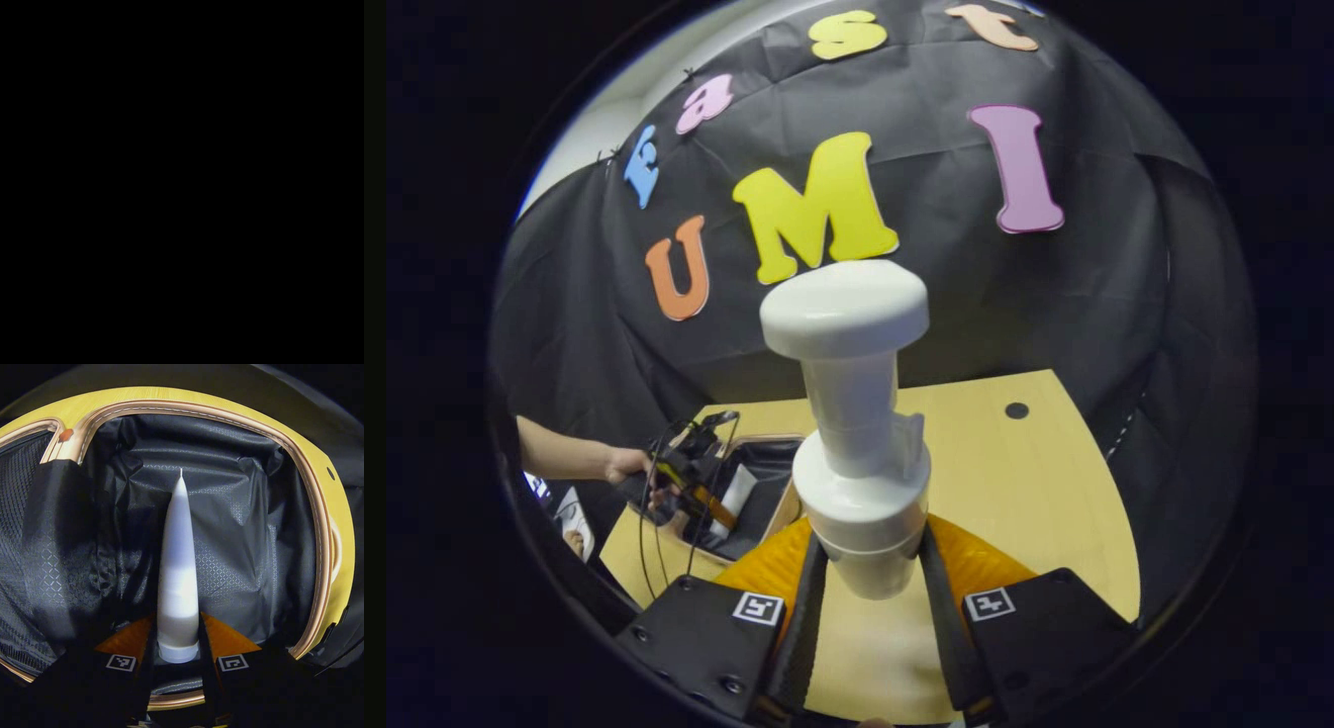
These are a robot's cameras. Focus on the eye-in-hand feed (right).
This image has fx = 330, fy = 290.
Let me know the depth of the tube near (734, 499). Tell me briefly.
About 560mm from the camera.
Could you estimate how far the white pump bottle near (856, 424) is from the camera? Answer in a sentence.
That's 77mm.
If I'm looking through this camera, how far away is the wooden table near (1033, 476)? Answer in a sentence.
It's roughly 490mm from the lens.
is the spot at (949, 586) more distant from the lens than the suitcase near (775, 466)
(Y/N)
N
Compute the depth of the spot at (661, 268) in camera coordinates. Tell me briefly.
Roughly 864mm.
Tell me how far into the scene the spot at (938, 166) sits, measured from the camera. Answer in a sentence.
It's about 564mm away.
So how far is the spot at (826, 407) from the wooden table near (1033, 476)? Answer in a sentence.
They're about 569mm apart.
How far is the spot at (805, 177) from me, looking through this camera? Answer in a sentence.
The camera is 645mm from the spot at (805, 177).
